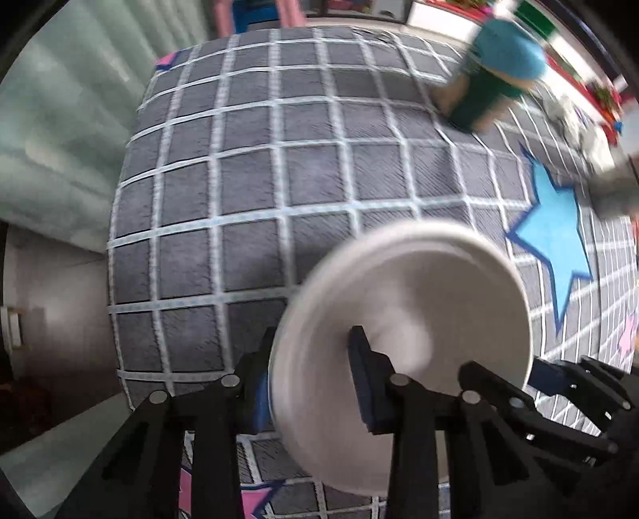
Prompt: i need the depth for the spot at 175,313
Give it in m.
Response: It's about 0.132m away.

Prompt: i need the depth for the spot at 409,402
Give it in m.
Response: It's about 0.062m away.

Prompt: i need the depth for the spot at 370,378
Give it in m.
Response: It's about 0.079m away.

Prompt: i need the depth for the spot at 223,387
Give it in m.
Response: It's about 0.072m away.

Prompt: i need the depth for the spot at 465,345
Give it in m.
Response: It's about 0.120m away.

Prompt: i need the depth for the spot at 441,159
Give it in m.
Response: It's about 0.144m away.

